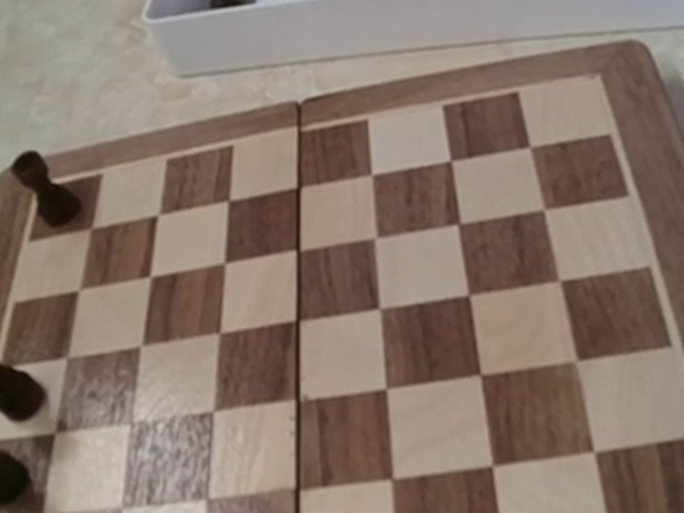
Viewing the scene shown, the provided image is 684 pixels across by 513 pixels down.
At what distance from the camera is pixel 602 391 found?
0.260 metres

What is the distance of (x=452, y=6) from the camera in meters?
0.387

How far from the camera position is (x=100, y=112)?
443 mm

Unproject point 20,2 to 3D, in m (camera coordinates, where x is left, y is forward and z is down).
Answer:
(0.204, 0.537, -0.162)

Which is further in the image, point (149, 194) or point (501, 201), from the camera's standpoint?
point (149, 194)

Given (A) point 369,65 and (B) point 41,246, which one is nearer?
(B) point 41,246

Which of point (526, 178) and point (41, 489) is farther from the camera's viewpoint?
point (526, 178)

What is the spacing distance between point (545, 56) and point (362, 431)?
6.90 inches

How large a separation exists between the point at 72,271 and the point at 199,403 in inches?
3.56

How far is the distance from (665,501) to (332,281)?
0.435 feet

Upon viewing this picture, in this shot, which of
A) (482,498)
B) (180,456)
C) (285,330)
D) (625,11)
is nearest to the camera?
(482,498)

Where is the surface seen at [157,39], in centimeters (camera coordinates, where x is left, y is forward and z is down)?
(8.9, 42.0, -10.5)

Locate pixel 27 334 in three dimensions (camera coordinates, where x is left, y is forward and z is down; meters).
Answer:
(0.121, 0.329, 0.030)

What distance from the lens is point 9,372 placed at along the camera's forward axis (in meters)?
0.296

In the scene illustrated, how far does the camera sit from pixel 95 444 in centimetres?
29.1

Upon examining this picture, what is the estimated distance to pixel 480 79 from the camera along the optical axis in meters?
0.353

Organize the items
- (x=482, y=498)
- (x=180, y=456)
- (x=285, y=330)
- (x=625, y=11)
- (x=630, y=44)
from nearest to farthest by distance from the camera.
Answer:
(x=482, y=498)
(x=180, y=456)
(x=285, y=330)
(x=630, y=44)
(x=625, y=11)

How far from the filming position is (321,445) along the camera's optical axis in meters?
0.271

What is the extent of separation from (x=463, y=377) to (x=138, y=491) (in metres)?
0.109

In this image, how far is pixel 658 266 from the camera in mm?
282

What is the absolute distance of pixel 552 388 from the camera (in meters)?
0.265

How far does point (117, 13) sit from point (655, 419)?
38.1 centimetres

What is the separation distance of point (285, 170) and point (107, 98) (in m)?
0.149
